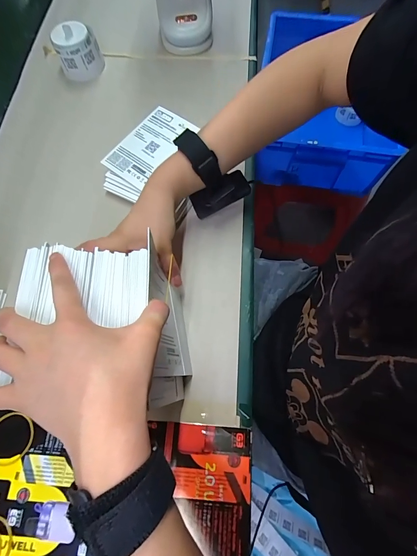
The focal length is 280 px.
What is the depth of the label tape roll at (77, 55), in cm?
43.9
